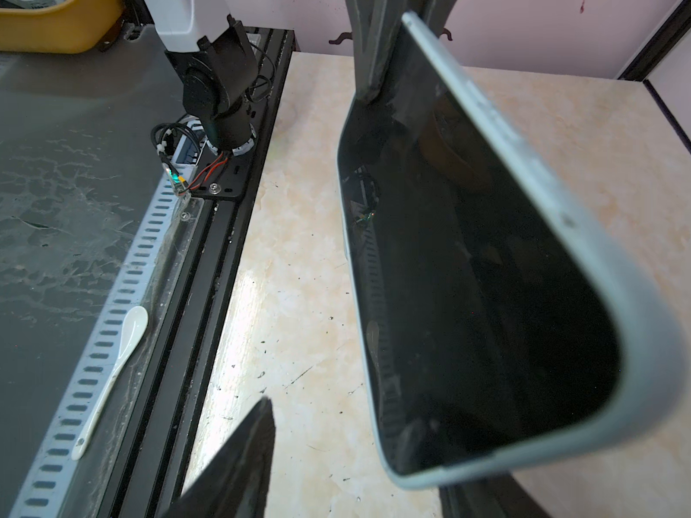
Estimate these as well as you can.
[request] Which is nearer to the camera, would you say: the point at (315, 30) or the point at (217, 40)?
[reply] the point at (217, 40)
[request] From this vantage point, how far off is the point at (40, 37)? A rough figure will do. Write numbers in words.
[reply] forty-eight centimetres
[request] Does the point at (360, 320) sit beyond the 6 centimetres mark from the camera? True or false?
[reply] true
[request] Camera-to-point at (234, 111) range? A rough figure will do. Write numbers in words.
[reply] thirty-eight centimetres
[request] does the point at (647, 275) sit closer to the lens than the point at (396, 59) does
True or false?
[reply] false
